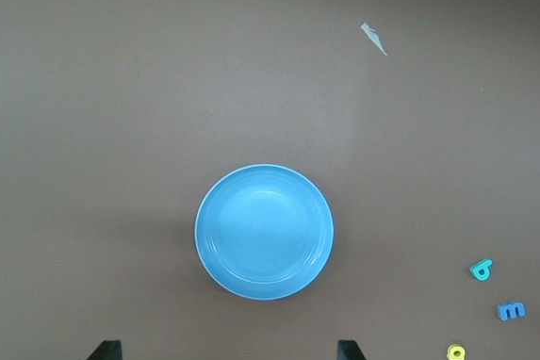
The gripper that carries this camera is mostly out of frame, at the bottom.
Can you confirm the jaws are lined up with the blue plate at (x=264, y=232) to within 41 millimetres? Yes
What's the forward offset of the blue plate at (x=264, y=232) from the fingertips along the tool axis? About 14.8 inches
